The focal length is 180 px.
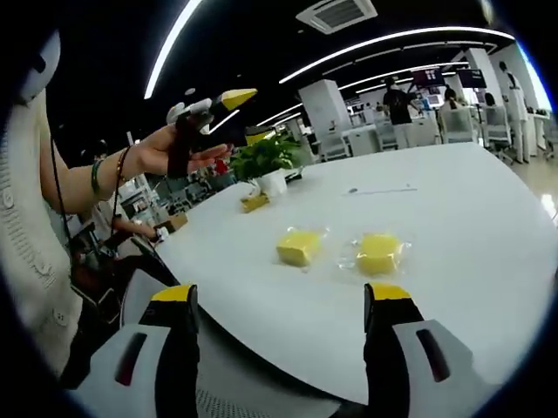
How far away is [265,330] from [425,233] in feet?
1.207

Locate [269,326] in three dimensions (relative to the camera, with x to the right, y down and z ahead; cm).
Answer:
(-1.8, 20.7, 26.8)

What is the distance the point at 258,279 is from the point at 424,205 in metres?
0.463

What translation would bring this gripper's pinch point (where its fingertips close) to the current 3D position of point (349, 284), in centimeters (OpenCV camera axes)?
(11.1, 8.3, 16.2)

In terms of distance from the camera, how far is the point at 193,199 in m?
5.653

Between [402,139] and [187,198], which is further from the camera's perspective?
[187,198]

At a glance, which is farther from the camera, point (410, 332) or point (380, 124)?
point (380, 124)

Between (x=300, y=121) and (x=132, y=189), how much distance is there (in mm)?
5412

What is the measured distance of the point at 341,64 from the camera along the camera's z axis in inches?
159.46

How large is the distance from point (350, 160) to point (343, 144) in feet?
8.092

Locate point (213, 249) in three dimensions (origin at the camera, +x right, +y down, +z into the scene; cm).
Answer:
(-25.4, 16.3, 64.9)

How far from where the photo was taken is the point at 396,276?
253 millimetres

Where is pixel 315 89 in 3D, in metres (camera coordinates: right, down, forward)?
(1.131, -3.830, 5.064)

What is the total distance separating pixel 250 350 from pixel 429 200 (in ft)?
1.784

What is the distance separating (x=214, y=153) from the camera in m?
0.260

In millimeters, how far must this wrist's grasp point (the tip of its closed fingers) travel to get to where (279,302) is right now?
225

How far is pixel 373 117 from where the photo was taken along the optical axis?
15.024 feet

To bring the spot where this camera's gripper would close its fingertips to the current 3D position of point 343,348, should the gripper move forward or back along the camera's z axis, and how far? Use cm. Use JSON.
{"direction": "forward", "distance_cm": 5.5}

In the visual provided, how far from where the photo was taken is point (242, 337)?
25.8 cm

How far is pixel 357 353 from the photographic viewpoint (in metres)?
0.166

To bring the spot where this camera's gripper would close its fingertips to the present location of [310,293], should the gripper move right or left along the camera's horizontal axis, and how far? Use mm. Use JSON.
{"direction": "right", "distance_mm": 44}

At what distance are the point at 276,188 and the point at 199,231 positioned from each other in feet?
1.604

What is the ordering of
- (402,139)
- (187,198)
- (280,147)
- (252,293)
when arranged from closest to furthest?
(252,293), (280,147), (402,139), (187,198)

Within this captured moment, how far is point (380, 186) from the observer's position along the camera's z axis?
589 mm

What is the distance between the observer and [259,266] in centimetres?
45.3

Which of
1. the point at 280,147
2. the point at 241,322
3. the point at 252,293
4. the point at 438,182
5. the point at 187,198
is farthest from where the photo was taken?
the point at 187,198

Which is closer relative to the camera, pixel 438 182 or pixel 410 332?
pixel 410 332
